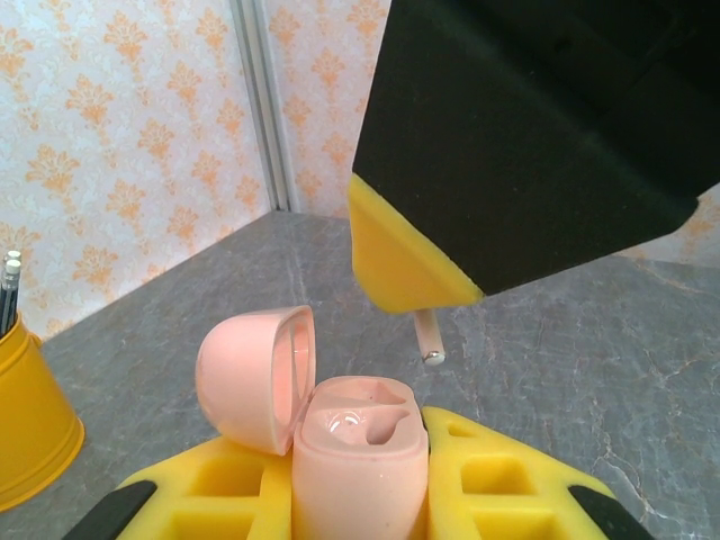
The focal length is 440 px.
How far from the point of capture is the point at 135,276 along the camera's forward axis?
1.983ft

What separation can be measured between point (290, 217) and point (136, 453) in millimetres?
464

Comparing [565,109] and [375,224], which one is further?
[375,224]

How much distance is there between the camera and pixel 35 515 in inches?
11.66

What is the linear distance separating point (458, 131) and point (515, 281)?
0.092 ft

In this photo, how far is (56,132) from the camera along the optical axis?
49.4cm

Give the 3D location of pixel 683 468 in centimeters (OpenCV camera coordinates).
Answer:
(21.0, 12.6, 28.0)

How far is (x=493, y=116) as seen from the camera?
0.068 m

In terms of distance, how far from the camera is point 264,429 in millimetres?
63

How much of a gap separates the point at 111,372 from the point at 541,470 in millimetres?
450

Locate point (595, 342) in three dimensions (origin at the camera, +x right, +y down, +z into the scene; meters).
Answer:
(0.215, 0.064, 0.393)

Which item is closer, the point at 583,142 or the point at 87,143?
the point at 583,142

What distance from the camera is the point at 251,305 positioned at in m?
0.503

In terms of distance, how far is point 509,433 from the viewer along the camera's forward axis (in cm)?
31.7

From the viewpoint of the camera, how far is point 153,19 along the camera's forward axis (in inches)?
22.36

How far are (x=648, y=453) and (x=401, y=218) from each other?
1.011 ft

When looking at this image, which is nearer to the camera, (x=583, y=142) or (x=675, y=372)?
(x=583, y=142)
